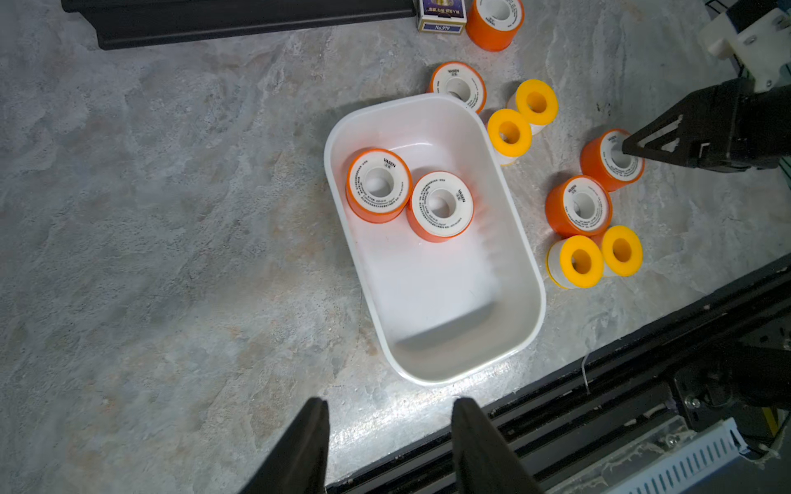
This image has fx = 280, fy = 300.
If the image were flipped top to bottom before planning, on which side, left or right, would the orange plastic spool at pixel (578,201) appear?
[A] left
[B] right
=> [B] right
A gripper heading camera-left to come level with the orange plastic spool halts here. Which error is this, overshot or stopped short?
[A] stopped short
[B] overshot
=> [B] overshot
